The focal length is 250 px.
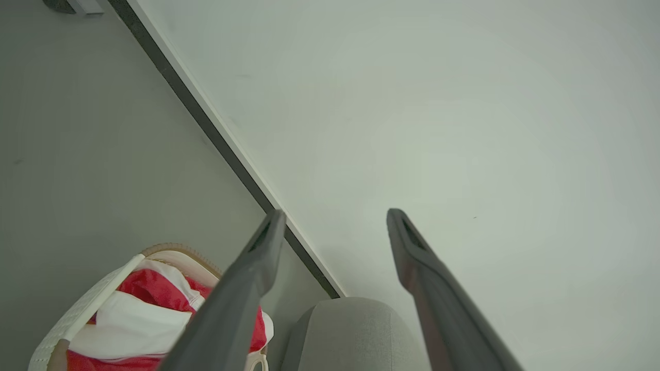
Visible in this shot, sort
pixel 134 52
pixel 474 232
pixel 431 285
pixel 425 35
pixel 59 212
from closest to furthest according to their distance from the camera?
pixel 431 285 < pixel 59 212 < pixel 425 35 < pixel 134 52 < pixel 474 232

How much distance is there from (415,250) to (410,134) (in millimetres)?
593

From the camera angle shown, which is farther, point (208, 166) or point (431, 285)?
point (208, 166)

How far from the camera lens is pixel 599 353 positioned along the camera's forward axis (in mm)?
989

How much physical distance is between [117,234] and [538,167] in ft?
3.038

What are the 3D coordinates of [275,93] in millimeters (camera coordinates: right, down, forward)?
(-134, -257, 617)

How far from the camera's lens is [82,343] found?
0.909 feet

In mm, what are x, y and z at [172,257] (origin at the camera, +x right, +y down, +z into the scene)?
(-251, 96, 396)

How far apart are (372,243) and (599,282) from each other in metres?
0.752

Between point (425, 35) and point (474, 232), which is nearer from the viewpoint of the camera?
point (425, 35)

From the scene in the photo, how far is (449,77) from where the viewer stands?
53.7 centimetres

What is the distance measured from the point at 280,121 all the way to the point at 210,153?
221 millimetres

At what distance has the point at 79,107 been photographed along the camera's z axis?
44.0 centimetres

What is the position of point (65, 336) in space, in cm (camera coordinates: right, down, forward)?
(-25.4, 13.4, 22.4)

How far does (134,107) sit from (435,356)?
27.52 inches

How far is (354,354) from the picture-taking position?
1.853 feet

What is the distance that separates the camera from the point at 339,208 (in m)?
0.788

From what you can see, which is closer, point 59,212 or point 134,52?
point 59,212

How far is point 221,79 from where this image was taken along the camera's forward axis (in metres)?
0.617

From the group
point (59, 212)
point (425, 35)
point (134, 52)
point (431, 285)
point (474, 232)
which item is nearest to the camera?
point (431, 285)

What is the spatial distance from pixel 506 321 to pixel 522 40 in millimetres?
991

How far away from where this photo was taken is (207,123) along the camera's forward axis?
0.683 metres

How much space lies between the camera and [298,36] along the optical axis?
541 mm
